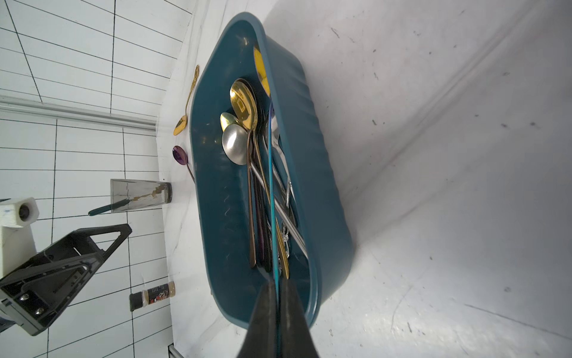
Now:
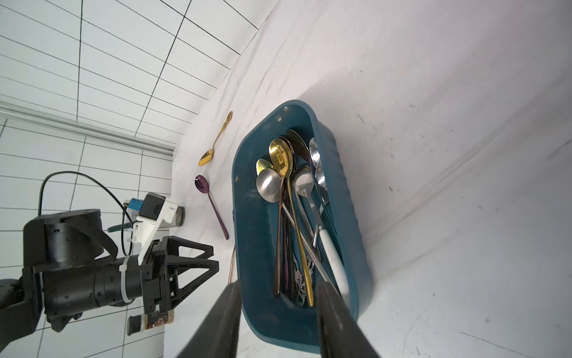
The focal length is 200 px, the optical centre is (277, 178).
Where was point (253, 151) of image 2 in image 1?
[213, 102]
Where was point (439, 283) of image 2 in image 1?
[439, 242]
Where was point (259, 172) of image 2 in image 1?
[224, 129]
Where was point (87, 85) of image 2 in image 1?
[37, 56]
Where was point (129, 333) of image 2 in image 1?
[131, 309]
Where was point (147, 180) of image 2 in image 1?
[133, 159]
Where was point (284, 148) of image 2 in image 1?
[244, 91]
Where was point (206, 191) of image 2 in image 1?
[185, 162]
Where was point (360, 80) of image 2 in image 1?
out of view
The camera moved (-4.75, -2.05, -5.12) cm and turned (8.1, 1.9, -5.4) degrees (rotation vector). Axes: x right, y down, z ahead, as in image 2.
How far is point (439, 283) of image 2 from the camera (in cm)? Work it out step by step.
Same point in image 1: (439, 242)
Lens distortion: small, but non-square pixels can throw off triangulation
Estimated depth ≈ 16.8 cm
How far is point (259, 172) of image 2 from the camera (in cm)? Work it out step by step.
Same point in image 1: (224, 129)
Lens distortion: small
Without the rotation = (224, 129) rotated by (-8.1, -1.9, 5.4) degrees = (222, 153)
Parallax in x = 222 − 259 = -37 px
Pixels from centre = 222 − 277 = -55 px
Depth = (focal length × move right − pixels from centre × move ahead) ÷ parallax = (200 × (-4.75) − (-55) × (-5.12)) ÷ (-37) = (-950 − 281.6) ÷ (-37) = -1231.6 ÷ (-37) = 33.3 cm
